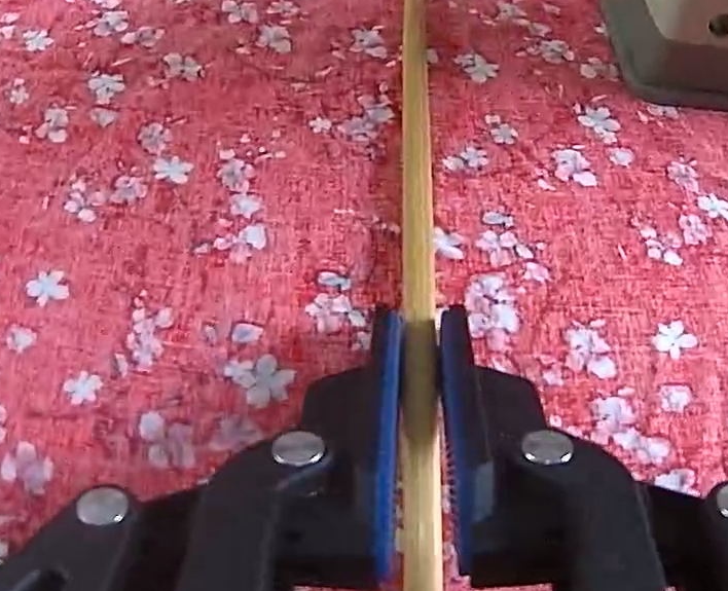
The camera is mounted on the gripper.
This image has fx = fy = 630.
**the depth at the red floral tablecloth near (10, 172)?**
Approximately 0.146 m.

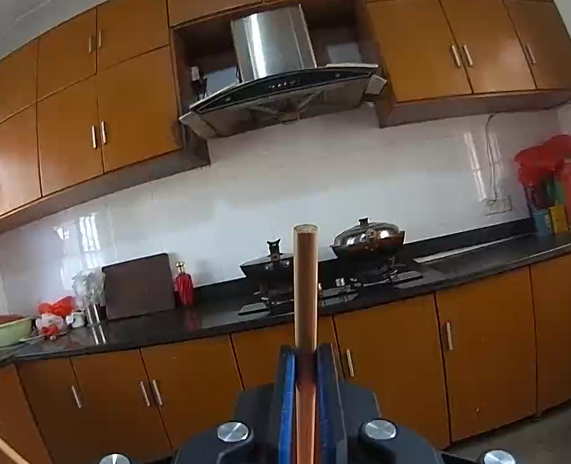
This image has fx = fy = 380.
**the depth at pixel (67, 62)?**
Approximately 1.593 m.

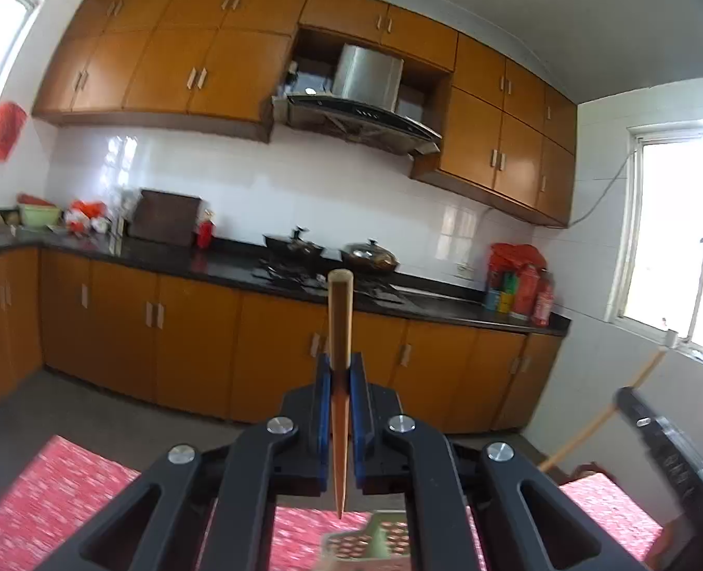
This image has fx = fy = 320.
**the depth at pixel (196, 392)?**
Approximately 1.281 m.

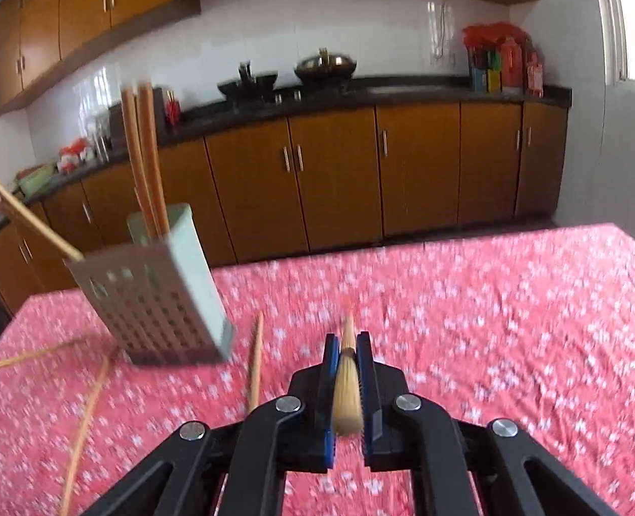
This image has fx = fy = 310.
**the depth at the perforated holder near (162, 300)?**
Approximately 0.238 m.

